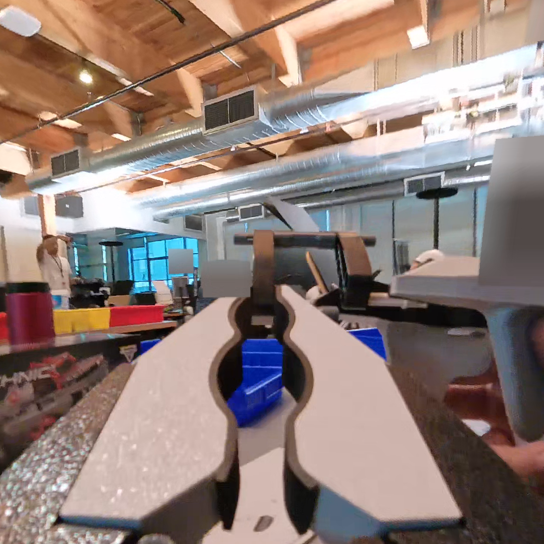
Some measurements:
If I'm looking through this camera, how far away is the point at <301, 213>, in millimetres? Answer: 1539
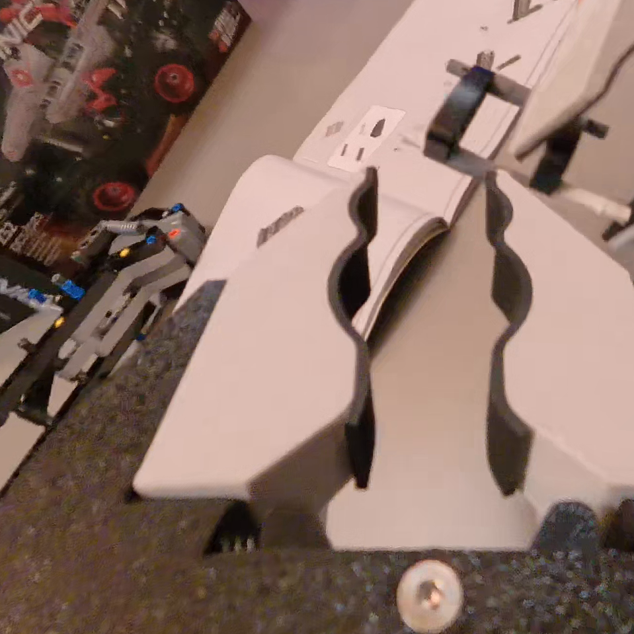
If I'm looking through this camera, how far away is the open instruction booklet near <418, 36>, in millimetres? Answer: 335
